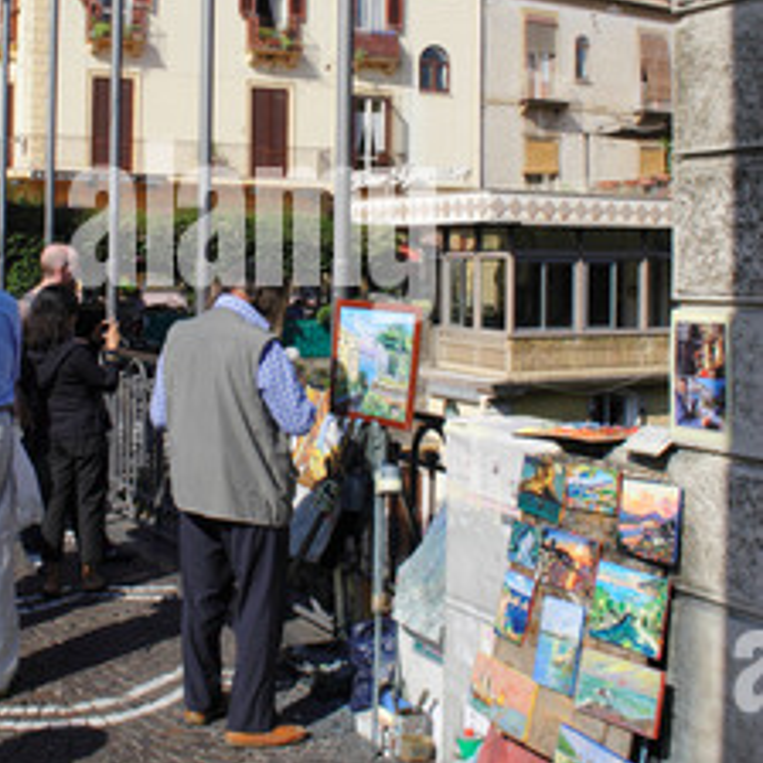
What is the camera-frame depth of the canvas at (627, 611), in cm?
342.1
